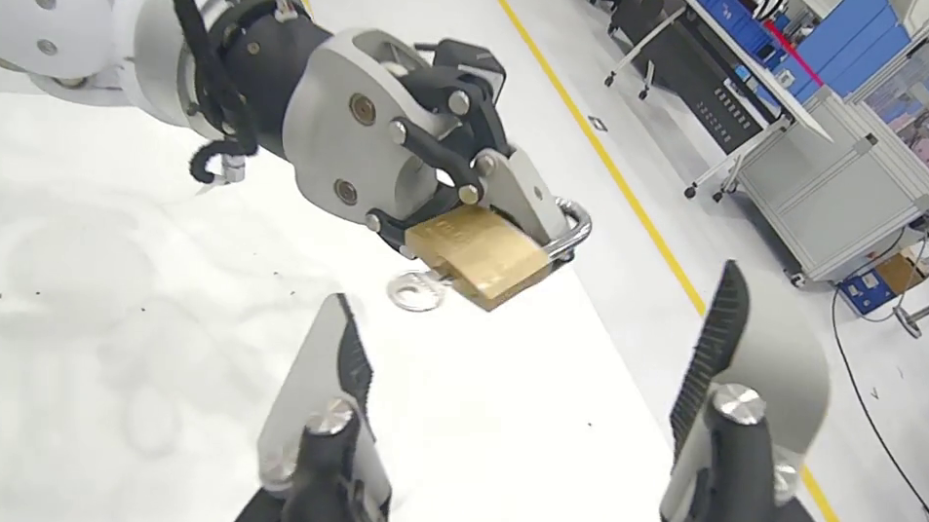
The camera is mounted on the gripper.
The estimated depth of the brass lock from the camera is 17 cm.
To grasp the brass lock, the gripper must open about 3 cm.
